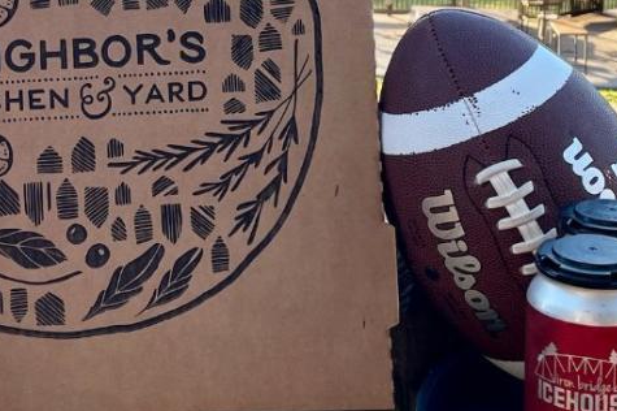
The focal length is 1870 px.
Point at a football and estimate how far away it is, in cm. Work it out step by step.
Position in the image: (492, 165)
Opposite edges: (487, 14), (495, 360)
Span in pixels = sqrt((495 - 487)**2 + (360 - 14)**2) = 346 px
True span ~ 19.7 cm
Depth = focal length * true span / span in pixels = 1870 * 19.7 / 346 = 106.5 cm
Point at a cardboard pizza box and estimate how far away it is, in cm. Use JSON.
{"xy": [78, 79], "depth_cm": 103.1}
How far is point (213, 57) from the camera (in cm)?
103.8
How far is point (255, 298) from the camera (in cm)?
103.2
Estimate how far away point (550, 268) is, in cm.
93.1
